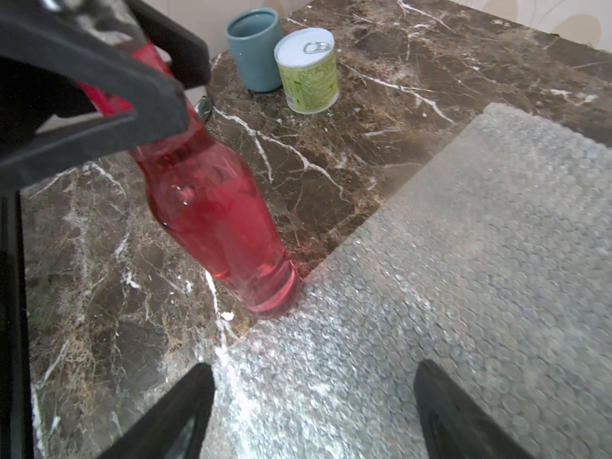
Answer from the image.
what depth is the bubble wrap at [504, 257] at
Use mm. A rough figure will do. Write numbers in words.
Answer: two hundred fifteen millimetres
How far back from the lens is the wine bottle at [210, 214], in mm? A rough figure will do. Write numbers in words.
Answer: one hundred twenty-four millimetres
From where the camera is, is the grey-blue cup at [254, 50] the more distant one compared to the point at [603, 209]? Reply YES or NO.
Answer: YES
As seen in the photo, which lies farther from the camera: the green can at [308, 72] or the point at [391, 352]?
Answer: the green can at [308, 72]
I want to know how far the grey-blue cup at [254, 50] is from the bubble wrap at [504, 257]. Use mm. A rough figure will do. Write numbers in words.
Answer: three hundred fifty-three millimetres
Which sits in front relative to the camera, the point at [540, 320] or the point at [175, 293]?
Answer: the point at [540, 320]
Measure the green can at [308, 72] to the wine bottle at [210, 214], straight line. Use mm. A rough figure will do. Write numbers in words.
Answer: two hundred forty-five millimetres
